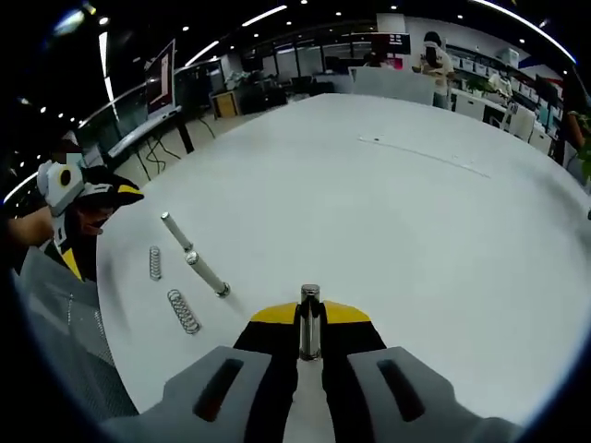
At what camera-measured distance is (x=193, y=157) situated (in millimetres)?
480

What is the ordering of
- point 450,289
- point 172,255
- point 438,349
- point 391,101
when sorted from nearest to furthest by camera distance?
point 438,349
point 450,289
point 172,255
point 391,101

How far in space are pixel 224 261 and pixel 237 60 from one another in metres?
5.72

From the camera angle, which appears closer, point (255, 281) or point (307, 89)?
point (255, 281)

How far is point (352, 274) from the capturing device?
167 millimetres

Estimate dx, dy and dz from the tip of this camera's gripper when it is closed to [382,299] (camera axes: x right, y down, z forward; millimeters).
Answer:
(63, 5, 19)

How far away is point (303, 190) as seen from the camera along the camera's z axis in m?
0.27

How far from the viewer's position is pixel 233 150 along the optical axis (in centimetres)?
44.4

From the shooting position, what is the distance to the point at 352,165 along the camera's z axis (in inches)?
11.97

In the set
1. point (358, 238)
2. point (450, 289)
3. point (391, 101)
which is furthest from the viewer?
point (391, 101)

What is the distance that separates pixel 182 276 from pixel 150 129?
0.48 meters

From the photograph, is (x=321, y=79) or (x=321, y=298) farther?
(x=321, y=79)

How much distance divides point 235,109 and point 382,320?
198.92 inches

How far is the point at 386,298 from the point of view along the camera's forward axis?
0.14 metres

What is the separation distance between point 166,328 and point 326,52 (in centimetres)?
524.4

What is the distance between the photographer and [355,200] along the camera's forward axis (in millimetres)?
240

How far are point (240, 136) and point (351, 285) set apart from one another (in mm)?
531

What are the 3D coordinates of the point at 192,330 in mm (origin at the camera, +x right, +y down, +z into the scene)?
(-103, 104, 139)

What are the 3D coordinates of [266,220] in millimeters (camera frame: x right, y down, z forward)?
(-45, 1, 239)

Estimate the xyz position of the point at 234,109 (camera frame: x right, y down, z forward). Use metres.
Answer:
(-1.677, -2.689, 4.022)

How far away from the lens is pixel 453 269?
0.15 meters

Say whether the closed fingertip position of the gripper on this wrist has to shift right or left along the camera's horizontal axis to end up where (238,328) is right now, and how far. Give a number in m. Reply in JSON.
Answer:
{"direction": "left", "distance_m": 0.059}

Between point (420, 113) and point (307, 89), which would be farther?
point (307, 89)

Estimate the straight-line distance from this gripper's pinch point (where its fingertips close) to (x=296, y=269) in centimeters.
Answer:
5.8

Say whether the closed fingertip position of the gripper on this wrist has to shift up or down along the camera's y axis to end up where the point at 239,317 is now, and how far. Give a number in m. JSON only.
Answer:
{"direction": "down", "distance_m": 0.025}

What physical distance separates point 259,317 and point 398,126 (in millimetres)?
531

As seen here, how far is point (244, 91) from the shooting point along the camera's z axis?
12.920 feet
